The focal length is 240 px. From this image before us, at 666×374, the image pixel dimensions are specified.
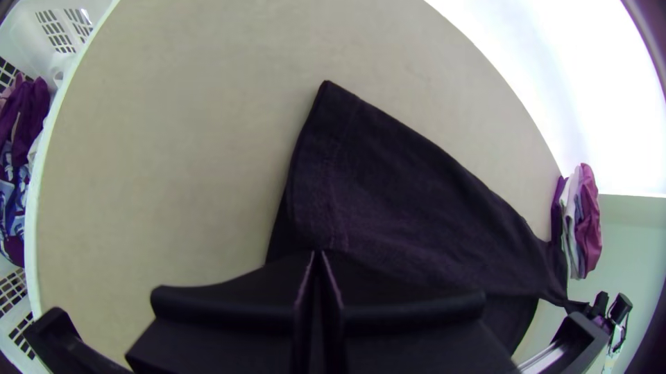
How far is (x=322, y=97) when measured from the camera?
0.166m

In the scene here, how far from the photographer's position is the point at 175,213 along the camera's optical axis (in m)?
0.138

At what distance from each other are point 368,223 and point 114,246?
19.3cm

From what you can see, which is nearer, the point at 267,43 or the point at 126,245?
the point at 126,245

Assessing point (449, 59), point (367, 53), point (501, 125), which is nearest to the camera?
point (367, 53)

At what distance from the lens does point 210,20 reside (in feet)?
0.450

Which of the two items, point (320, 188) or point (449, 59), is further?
point (449, 59)

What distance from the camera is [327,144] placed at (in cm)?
16.8

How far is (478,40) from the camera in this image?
256 millimetres

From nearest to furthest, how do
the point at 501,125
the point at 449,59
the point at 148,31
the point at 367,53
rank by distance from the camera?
the point at 148,31 < the point at 367,53 < the point at 449,59 < the point at 501,125

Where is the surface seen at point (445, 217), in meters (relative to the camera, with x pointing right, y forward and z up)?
(0.126, 0.208, -0.025)

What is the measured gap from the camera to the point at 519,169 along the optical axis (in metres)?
0.291

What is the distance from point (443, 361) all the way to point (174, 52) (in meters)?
0.209

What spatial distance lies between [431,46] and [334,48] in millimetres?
130

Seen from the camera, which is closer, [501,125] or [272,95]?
[272,95]

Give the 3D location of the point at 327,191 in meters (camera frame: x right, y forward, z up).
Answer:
(0.008, 0.166, 0.000)

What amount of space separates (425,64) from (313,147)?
6.36 inches

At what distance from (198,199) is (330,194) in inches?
3.55

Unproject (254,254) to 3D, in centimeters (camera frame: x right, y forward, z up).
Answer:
(-4.3, 15.7, -4.4)

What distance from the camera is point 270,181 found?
0.160 meters

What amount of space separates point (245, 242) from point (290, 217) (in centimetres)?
3.5

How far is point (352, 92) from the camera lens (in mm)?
179

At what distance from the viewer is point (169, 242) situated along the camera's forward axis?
0.137 meters
